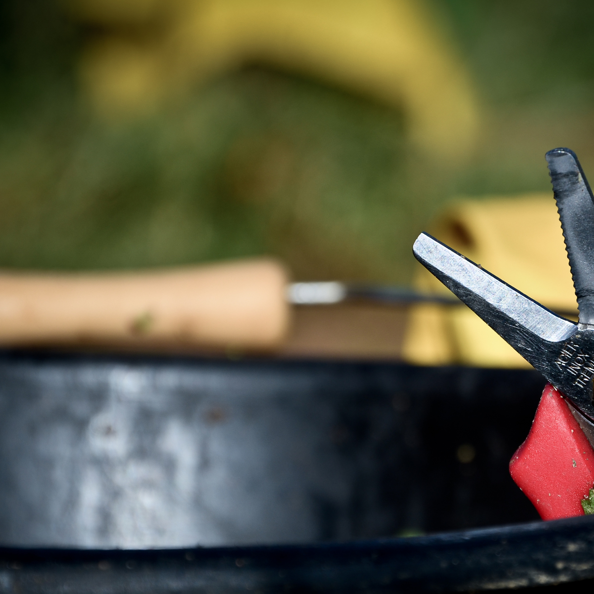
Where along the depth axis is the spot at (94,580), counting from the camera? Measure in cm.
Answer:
I'd estimate 17.3 centimetres.
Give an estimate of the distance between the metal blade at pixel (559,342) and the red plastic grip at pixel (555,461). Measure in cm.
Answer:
About 2.7 centimetres.
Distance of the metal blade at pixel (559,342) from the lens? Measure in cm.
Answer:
The depth is 22.5 centimetres.
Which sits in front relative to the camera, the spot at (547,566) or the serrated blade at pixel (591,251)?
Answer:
The spot at (547,566) is closer to the camera.
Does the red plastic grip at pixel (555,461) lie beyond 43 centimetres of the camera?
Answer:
no
